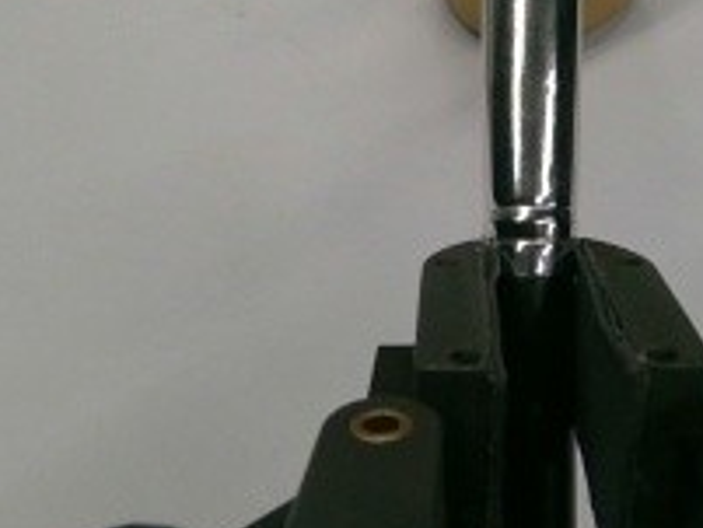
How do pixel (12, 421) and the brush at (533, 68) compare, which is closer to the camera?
brush at (533, 68)

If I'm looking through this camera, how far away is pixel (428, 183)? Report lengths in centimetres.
25.5

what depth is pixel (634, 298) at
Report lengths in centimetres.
7.9

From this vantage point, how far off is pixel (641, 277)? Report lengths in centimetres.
8.3

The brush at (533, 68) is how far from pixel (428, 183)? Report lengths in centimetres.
17.1

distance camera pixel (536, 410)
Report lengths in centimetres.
8.5

